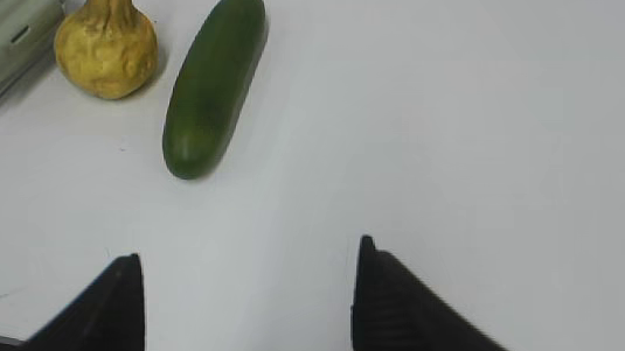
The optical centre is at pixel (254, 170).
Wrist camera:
1. Provide the 3D position vector of the pear in the camera's frame, axes x right, y down, z forward, in cm.
(-10.2, -9.1, 39.7)
2. Estimate the offset from the camera to the cucumber in cm, expressed along x right, y down, z forward.
(-2.8, -6.1, 39.9)
